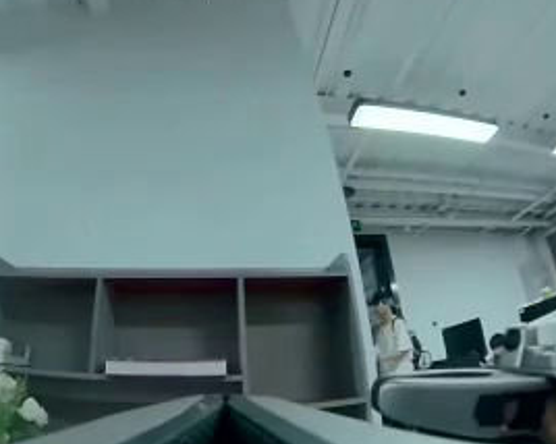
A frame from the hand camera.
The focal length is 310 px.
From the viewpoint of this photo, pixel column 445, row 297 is 404.8 centimeters away.
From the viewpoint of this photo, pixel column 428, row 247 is 435.5 centimeters away.
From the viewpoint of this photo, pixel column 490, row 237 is 470.1 centimeters away.
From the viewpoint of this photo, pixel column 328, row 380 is 72.2 centimeters away.
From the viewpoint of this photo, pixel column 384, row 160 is 323.4 centimeters away.
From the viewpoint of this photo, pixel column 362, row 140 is 287.9 centimeters away.
